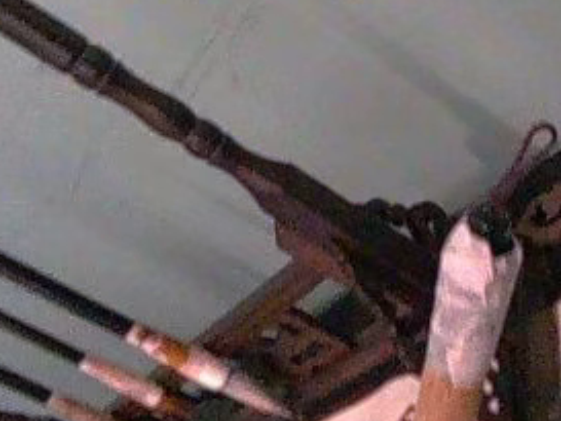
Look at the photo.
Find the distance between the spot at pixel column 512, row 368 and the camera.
Looks like 293 mm.
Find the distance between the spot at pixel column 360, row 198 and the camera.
Looks like 453 mm.
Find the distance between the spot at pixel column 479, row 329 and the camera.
Looks like 153 mm.
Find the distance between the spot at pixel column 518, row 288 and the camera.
Looks like 319 mm.
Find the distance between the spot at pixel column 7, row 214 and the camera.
Looks like 529 mm.
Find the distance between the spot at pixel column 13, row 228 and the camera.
Looks like 539 mm.
